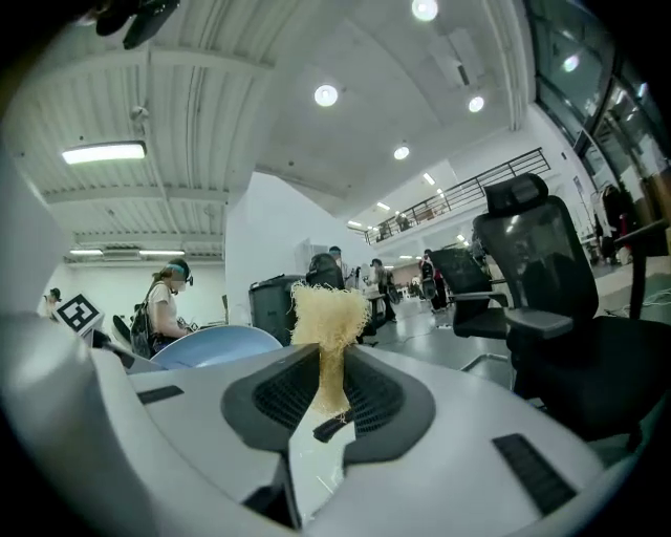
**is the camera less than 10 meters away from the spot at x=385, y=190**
Yes

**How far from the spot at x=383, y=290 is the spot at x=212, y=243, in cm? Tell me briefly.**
The spot at x=383, y=290 lies at a distance from the spot at x=212, y=243 of about 404.3 centimeters.

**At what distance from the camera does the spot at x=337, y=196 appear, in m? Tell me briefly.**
Along the camera's viewing axis, the spot at x=337, y=196 is 6.714 meters out.

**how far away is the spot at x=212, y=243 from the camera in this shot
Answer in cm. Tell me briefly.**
The range from the camera to the spot at x=212, y=243 is 322.5 centimeters.

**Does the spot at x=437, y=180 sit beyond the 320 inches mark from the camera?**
No

